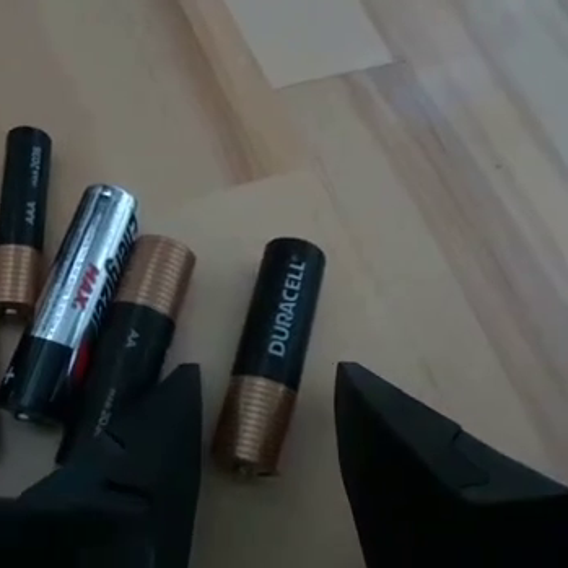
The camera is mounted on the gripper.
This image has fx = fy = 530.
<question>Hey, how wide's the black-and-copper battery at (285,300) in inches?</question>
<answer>0.5 inches</answer>
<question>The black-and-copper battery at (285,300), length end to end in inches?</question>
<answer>1.9 inches</answer>
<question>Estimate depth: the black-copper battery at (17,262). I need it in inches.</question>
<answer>4.2 inches</answer>
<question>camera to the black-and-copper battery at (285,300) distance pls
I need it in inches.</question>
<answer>4.3 inches</answer>
